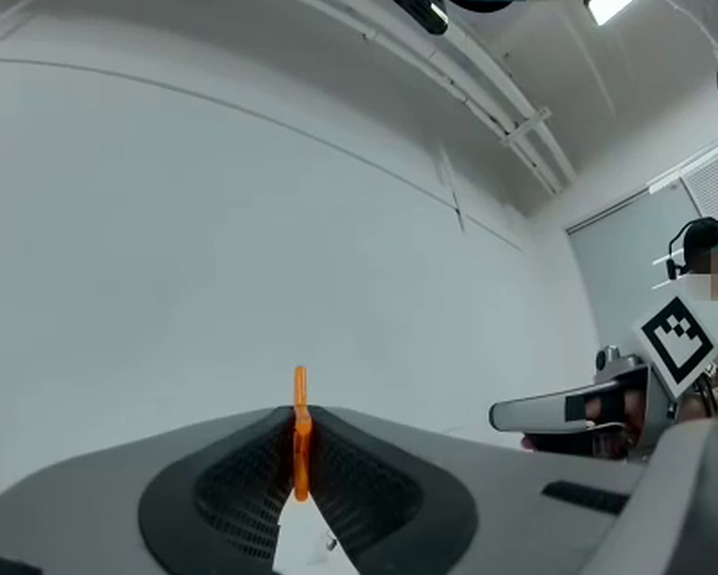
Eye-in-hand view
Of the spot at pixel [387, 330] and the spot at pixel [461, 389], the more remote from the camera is the spot at pixel [461, 389].
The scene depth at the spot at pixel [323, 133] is 98.8cm.
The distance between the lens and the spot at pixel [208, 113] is 70.0cm.
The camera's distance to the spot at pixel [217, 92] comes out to 74.9cm.
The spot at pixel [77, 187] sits 41.3cm from the camera.
